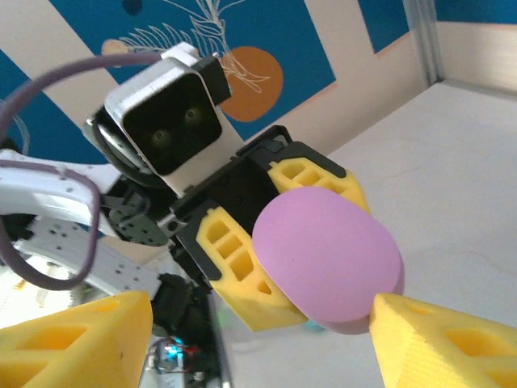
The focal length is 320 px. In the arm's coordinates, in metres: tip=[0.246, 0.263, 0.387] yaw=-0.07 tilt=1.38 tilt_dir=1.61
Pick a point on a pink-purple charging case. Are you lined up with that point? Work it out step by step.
Pink-purple charging case: at (328, 259)
Spot straight below the gripper: below the picture
Offset right in the picture ≈ 0.021 m
Offset up in the picture ≈ 0.017 m
Picture right, in the arm's axes = (cos(yaw), sin(yaw)) = (cos(-0.07), sin(-0.07)) = (0.998, -0.070)
Picture up, in the arm's axes = (-sin(yaw), cos(yaw)) = (0.070, 0.998)
Move = offset right · picture right + offset up · picture up = 0.021 · (0.998, -0.070) + 0.017 · (0.070, 0.998) = (0.022, 0.015) m
Goal = tip + move = (0.246, 0.263) + (0.022, 0.015) = (0.268, 0.278) m
Length of the move = √(0.022² + 0.015²) = 0.027 m
Lined up (within 0.02 m)? 0.027 ≥ 0.02, so no
